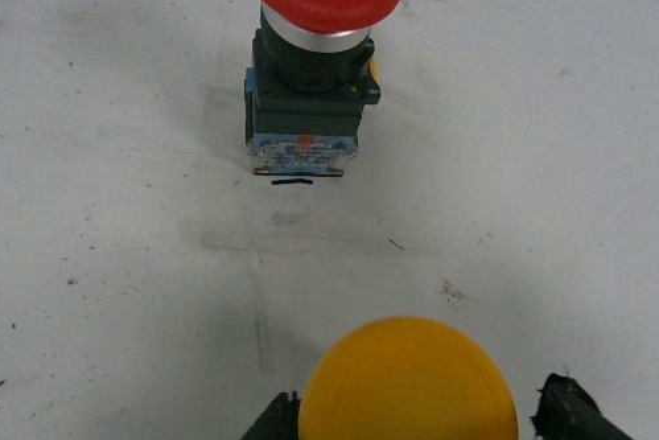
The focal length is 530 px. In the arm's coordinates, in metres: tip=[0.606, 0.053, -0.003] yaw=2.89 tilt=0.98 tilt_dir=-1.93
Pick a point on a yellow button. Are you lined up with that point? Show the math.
Yellow button: at (408, 430)
Going straight down, the gripper lands at: (394, 397)
Offset right in the image ≈ -0.001 m
Offset up in the image ≈ -0.008 m
Image right, in the arm's axes = (cos(yaw), sin(yaw)) = (cos(2.89), sin(2.89)) = (-0.969, 0.249)
Image up, in the arm's axes = (-sin(yaw), cos(yaw)) = (-0.249, -0.969)
Move = offset right × image right + offset up × image up = -0.001 × (-0.969, 0.249) + (-0.008) × (-0.249, -0.969) = (0.003, 0.008) m
New position = tip + move = (0.606, 0.053) + (0.003, 0.008) = (0.609, 0.061) m
Length of the move = √(0.003² + 0.008²) = 0.009 m
Lined up (within 0.02 m)? 0.009 < 0.02, so yes
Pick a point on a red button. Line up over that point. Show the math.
Red button: at (312, 62)
Going straight down, the gripper lands at: (394, 397)
Offset right in the image ≈ -0.019 m
Offset up in the image ≈ 0.088 m
Image right, in the arm's axes = (cos(yaw), sin(yaw)) = (cos(2.89), sin(2.89)) = (-0.969, 0.249)
Image up, in the arm's axes = (-sin(yaw), cos(yaw)) = (-0.249, -0.969)
Move = offset right × image right + offset up × image up = -0.019 × (-0.969, 0.249) + 0.088 × (-0.249, -0.969) = (-0.004, -0.090) m
New position = tip + move = (0.606, 0.053) + (-0.004, -0.090) = (0.602, -0.037) m
Length of the move = √((-0.004)² + (-0.090)²) = 0.090 m
Lined up to begin with (within 0.02 m)? 0.090 ≥ 0.02, so no
